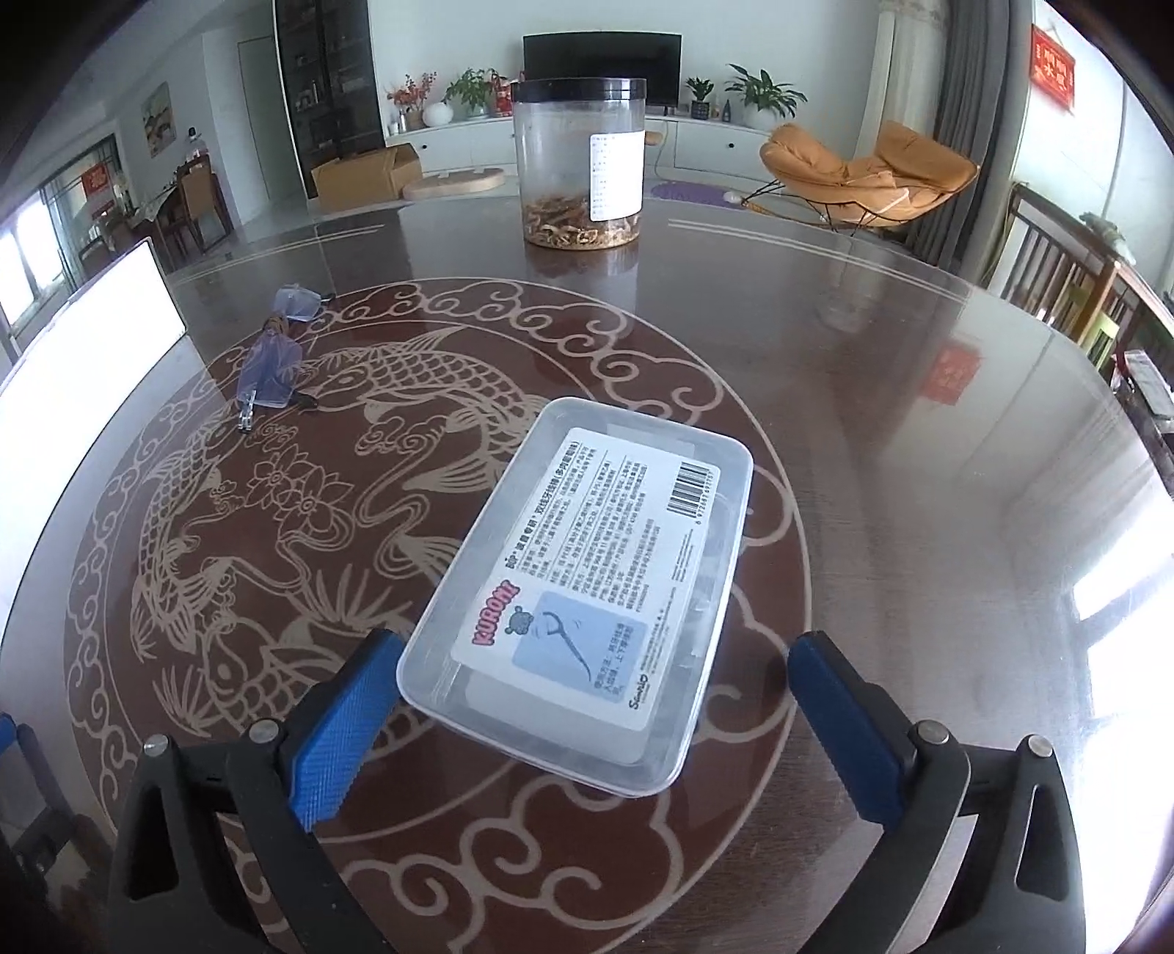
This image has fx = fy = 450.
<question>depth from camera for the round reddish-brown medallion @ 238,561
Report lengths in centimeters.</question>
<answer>The round reddish-brown medallion @ 238,561 has a depth from the camera of 12.7 centimeters.</answer>
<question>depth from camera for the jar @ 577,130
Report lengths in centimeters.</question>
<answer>The jar @ 577,130 has a depth from the camera of 19.9 centimeters.</answer>
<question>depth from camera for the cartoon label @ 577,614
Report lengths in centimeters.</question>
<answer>The cartoon label @ 577,614 has a depth from the camera of 8.6 centimeters.</answer>
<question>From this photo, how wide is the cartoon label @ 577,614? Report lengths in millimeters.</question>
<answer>Side to side, the width of the cartoon label @ 577,614 is about 40 millimeters.</answer>
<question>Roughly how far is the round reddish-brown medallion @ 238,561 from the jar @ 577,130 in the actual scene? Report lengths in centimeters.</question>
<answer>The real-world distance between the round reddish-brown medallion @ 238,561 and the jar @ 577,130 is approximately 27.8 centimeters.</answer>
